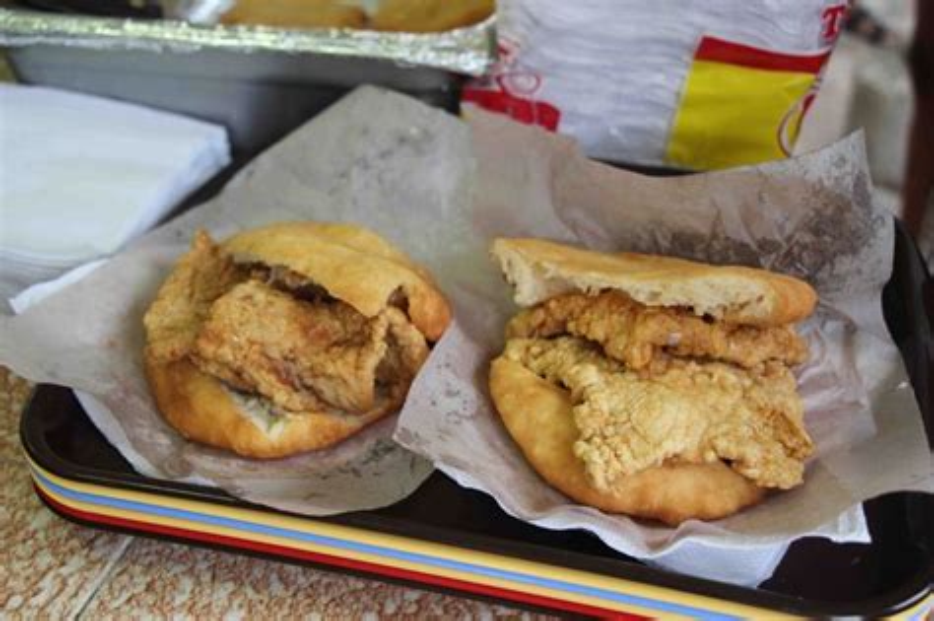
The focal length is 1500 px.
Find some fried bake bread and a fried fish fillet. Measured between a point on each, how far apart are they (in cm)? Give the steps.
Fried bake bread: at (655, 282), depth ≈ 62.7 cm
Fried fish fillet: at (672, 413), depth ≈ 60.7 cm
Offset in the image plane ≈ 5.3 cm
Depth offset = 62.7 - 60.7 = 2.0 cm
Distance = √(offset in the image plane² + depth offset²) = √(5.3² + 2.0²) = 5.7 cm
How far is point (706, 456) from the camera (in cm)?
59.9
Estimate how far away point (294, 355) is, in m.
0.648
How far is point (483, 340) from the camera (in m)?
0.689
